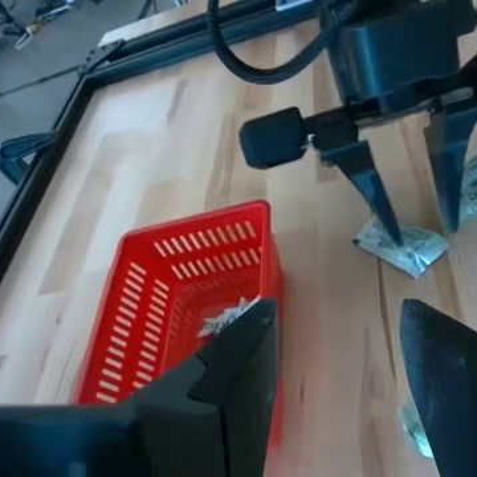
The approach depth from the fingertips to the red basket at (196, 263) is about 7.7 in.
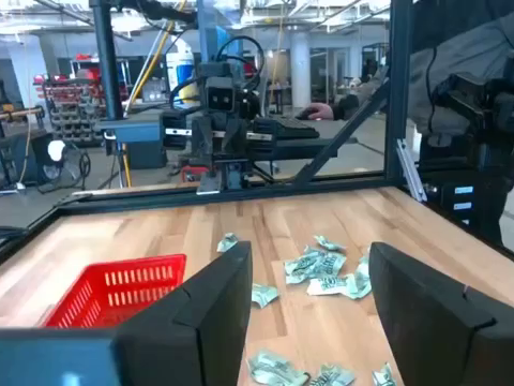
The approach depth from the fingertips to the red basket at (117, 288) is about 7.9 in.
